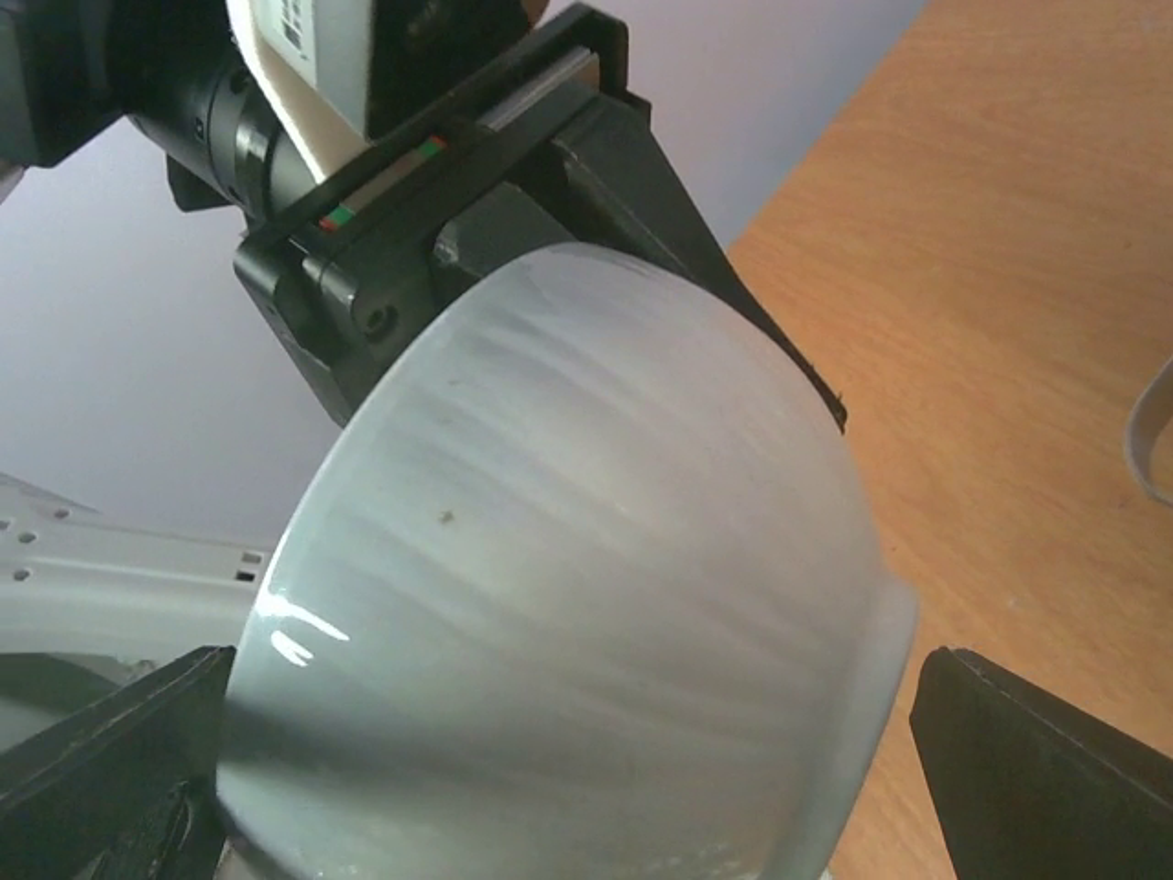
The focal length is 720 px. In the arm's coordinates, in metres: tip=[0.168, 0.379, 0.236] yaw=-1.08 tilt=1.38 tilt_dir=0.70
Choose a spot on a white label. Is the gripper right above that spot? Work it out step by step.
White label: pixel (303, 39)
Spot straight below the gripper: below the image
Offset right in the image ≈ 0.022 m
Offset up in the image ≈ 0.060 m
Image right, in the arm's axes = (cos(yaw), sin(yaw)) = (cos(-1.08), sin(-1.08)) = (0.471, -0.882)
Image up, in the arm's axes = (-sin(yaw), cos(yaw)) = (0.882, 0.471)
Move = offset right · image right + offset up · image up = 0.022 · (0.471, -0.882) + 0.060 · (0.882, 0.471) = (0.063, 0.009) m
Target = tip + move = (0.168, 0.379) + (0.063, 0.009) = (0.231, 0.388) m
Distance to move = √(0.063² + 0.009²) = 0.064 m
Lined up (within 0.02 m)? 0.064 ≥ 0.02, so no
